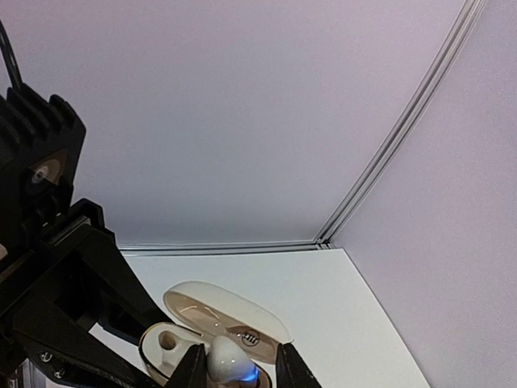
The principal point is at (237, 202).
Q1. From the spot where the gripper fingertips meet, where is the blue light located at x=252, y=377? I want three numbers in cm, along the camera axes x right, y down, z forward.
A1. (0.4, 0.8, 0.0)

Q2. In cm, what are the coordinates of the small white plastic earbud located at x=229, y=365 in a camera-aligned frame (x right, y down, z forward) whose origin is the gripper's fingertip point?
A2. (-0.4, 0.2, -0.2)

